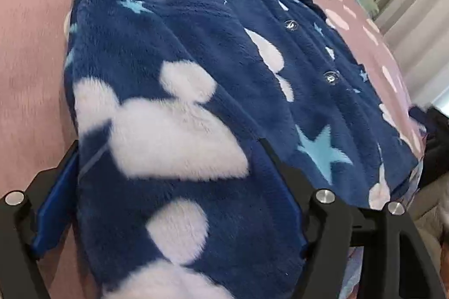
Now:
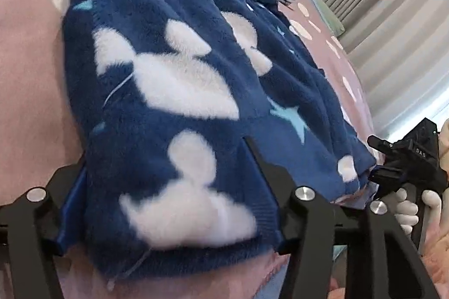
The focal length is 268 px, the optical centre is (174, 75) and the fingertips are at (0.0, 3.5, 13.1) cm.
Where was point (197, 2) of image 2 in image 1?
[215, 20]
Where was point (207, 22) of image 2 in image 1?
[227, 42]
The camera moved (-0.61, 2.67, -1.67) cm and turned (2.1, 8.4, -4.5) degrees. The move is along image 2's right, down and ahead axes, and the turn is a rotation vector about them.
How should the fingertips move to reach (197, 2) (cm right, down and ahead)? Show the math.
Match in image 1: (215, 20)
Lens distortion: small
With the camera's turn undone = (215, 20) rotated by (-2.1, -8.4, 4.5) degrees = (179, 33)
Shift in y = 33 - 2 = 31 px
Pixels from centre = 33 - 75 = -42 px
Depth = (focal length × move down - pixels from centre × move ahead) / shift = (268 × 2.67 - (-42) × (-1.67)) / 31 = (715.56 - 70.14) / 31 = 645.42 / 31 = 20.8 cm
Right of the camera ≈ 1.9 cm
Down from the camera ≈ -5.8 cm
Offset = (right, down, depth) - fingertips = (1.9, -5.8, 20.8) - (0.0, 3.5, 13.1) = (1.9, -9.3, 7.7) cm
Would the fingertips close on that exact spot? no
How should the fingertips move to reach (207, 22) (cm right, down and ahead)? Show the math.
Match in image 1: (227, 42)
Lens distortion: small
With the camera's turn undone = (227, 42) rotated by (-2.1, -8.4, 4.5) degrees = (189, 55)
Shift in y = 55 - 22 = 33 px
Pixels from centre = 55 - 75 = -20 px
Depth = (focal length × move down - pixels from centre × move ahead) / shift = (268 × 2.67 - (-20) × (-1.67)) / 33 = (715.56 - 33.4) / 33 = 682.16 / 33 = 20.7 cm
Right of the camera = (x - centre x) × depth / focal length = (207 - 174) × 20.7 / 268 = 2.5 cm
Down from the camera = (y - centre y) × depth / focal length = (22 - 75) × 20.7 / 268 = -4.1 cm
Offset = (right, down, depth) - fingertips = (2.5, -4.1, 20.7) - (0.0, 3.5, 13.1) = (2.5, -7.6, 7.6) cm
Would the fingertips close on that exact spot? no
